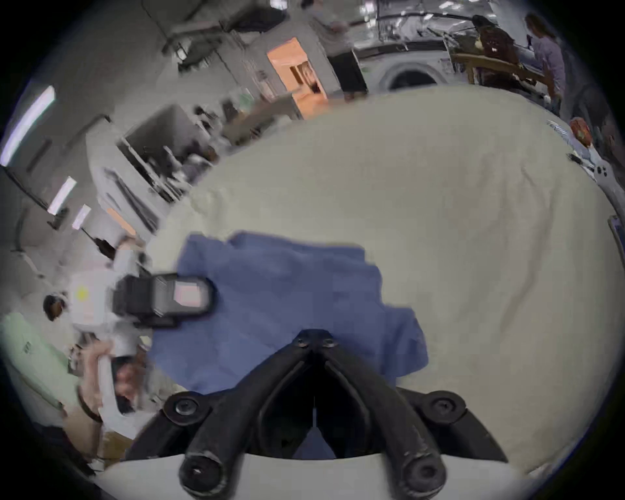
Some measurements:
Q: From the camera, how far is point (399, 167) in centimeters? Leave out the unit.
A: 23.0
Q: How much distance separates the camera from point (324, 135) in centimeters? Leave out the unit.
A: 45.5
Q: Next, the distance between point (399, 167) and point (318, 165). Report lengths in centimeters. Leave out the unit.
A: 16.3
Q: What's the additional depth of point (163, 178) compared with point (353, 135) in centimeters? Leave out the unit.
A: 181.6
Q: Which is nearer to the camera, would you say: point (318, 165) or point (184, 132)?
A: point (318, 165)
Q: how far is point (163, 163) from point (353, 135) in real life
Report lengths in centimeters. Leave out the unit.
A: 318.2
Q: Point (163, 163) is how far from the camera in centimeters? Leave out the unit.
A: 208.0
